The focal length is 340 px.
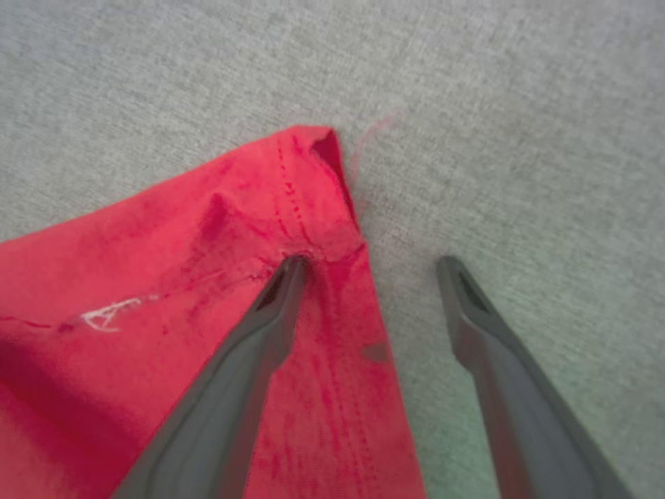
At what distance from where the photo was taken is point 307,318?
3.92 inches

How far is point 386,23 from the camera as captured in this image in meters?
0.093

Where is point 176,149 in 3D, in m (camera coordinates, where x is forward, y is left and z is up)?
(0.105, 0.046, 0.030)

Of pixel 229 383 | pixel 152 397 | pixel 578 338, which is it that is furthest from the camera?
pixel 152 397

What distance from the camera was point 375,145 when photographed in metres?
0.095

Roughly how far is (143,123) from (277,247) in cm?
5.6

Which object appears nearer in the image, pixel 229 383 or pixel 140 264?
pixel 229 383

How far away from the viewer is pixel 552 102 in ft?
0.283

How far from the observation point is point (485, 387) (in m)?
0.070

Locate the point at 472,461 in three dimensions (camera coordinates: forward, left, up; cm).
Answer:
(9.7, -4.2, -6.4)

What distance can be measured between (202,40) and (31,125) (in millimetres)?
64

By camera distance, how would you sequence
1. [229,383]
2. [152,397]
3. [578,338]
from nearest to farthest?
[229,383] < [578,338] < [152,397]

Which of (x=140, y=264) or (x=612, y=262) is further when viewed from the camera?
(x=140, y=264)

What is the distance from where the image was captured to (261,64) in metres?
0.099

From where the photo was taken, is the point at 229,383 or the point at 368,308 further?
the point at 368,308

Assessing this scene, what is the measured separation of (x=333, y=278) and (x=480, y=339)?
4.2 centimetres

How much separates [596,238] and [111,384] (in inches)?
6.04

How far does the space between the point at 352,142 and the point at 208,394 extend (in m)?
0.071

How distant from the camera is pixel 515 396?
0.201 ft

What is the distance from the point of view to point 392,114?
0.094 metres

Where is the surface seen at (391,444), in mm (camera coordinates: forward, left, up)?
(99, -17, -58)

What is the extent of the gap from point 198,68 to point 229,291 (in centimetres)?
6.7

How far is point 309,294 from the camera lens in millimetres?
99
